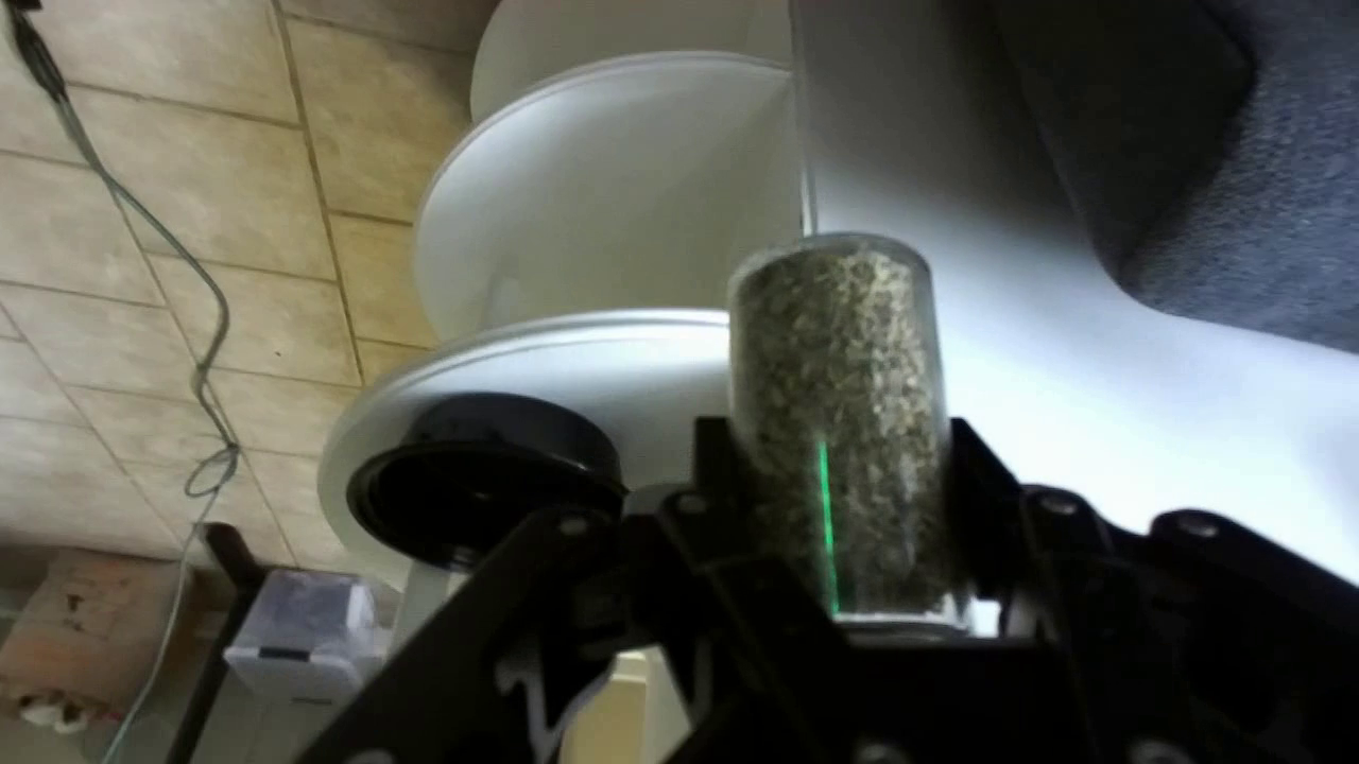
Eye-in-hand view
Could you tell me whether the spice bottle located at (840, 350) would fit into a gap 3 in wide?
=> yes
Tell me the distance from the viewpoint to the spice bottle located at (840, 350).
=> 14.9 cm
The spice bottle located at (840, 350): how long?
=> 7.4 cm
